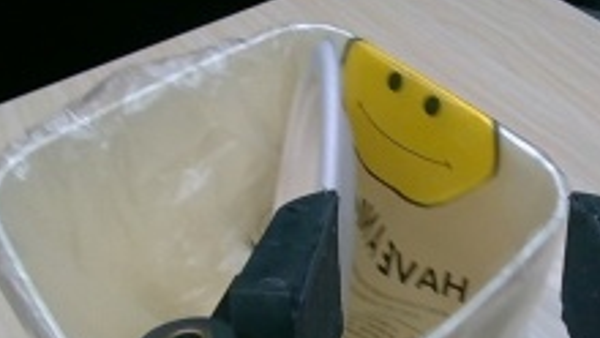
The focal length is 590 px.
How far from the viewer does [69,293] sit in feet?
0.77

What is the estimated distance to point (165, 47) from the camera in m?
0.53

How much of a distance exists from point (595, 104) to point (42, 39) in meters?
1.04

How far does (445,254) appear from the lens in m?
0.24

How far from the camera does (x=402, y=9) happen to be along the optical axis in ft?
1.77

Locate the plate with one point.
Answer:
(328,115)

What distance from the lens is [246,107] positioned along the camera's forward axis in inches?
11.06

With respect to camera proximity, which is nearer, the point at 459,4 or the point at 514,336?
the point at 514,336

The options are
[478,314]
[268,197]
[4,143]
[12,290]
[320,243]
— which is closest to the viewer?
[320,243]

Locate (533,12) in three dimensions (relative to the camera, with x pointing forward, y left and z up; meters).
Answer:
(0.518, -0.212, 0.144)

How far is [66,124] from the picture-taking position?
0.794ft

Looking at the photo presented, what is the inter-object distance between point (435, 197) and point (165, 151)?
11.8cm

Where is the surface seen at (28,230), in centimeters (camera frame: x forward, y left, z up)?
(22.5, 9.3, -2.2)

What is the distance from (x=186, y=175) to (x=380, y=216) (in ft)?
0.29

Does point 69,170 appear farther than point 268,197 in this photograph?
No

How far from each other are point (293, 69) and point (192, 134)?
5.5cm

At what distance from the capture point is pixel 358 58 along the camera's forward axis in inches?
10.23

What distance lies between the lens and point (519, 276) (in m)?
0.17
